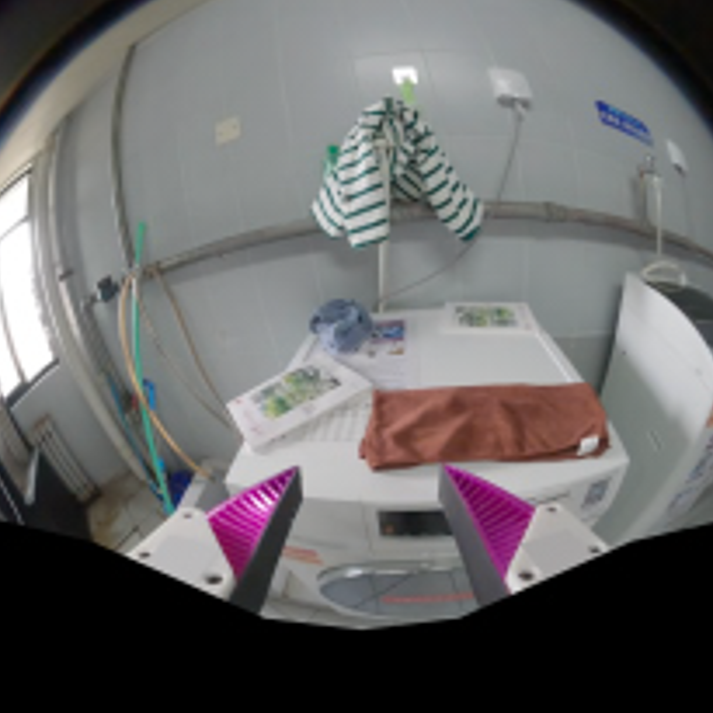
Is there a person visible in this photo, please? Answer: No, nobody is visible.
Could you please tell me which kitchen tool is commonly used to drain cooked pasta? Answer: A colander
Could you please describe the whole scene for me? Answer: A white front-loading washing machine stands against a grey tiled wall, with a folded brown cloth, two white boxes with green pictures and a bunched blue cloth on top. A green-and-white striped cloth hangs on the wall above, with pipes and hoses running nearby. Two gripper fingers with bright magenta ribbed inner surfaces reach in from the bottom of the view.
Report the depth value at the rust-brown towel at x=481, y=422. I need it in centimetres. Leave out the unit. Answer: 39.7
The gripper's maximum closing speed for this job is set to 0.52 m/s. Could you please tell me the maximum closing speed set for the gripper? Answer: 0.52 m/s
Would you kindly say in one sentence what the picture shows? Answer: The picture shows a gripper facing a white washing machine with folded cloth and boxes on top in a grey-tiled laundry area.
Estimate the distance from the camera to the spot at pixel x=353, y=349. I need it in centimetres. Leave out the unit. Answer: 68.3
